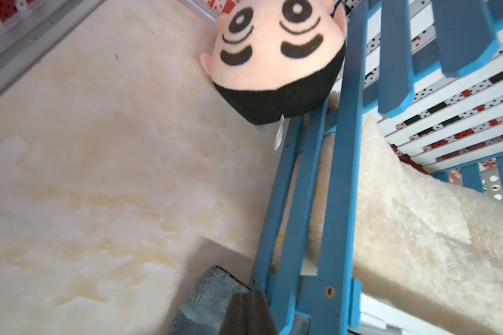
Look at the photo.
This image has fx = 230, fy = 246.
In the photo, the blue-and-white slatted crate at <335, 221> is found to the right of the gripper.
The remaining forward travel before the fingers are even with the blue-and-white slatted crate at <335, 221> is 2.0 in.
